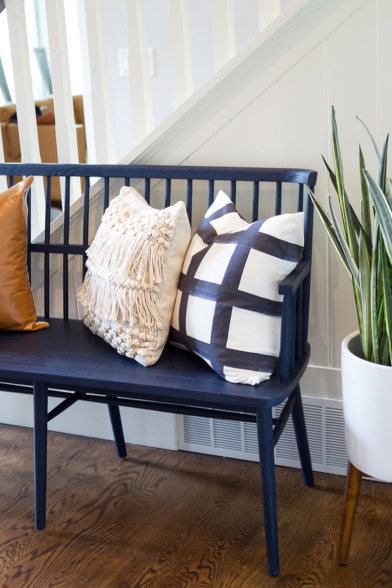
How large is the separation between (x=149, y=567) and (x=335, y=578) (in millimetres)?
429

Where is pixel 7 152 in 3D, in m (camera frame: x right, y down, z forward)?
(-0.76, -0.57, 2.46)

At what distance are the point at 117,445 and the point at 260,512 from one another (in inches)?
19.9

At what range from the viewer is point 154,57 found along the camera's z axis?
283 cm

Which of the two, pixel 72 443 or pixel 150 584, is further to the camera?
pixel 72 443

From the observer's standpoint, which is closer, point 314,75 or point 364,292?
point 364,292

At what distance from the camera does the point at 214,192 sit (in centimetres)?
176

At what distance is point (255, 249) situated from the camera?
1378mm

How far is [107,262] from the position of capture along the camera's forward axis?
157 centimetres

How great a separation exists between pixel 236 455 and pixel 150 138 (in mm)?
985

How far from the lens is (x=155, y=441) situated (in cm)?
197

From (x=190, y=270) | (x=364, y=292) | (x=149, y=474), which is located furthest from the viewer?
(x=149, y=474)

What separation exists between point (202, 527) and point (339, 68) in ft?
4.00

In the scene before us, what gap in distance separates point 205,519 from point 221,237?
745 mm

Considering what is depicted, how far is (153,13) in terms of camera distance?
109 inches

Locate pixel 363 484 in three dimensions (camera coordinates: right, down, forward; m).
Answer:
(0.47, 0.54, 1.73)

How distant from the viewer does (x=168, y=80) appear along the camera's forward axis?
2.84 metres

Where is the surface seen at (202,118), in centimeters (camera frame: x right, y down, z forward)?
(2, -49, 170)

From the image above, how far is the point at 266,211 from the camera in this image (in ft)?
5.62

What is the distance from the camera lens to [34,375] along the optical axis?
1.47 metres

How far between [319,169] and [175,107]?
46 cm

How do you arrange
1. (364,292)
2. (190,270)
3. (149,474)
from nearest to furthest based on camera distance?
(364,292) < (190,270) < (149,474)
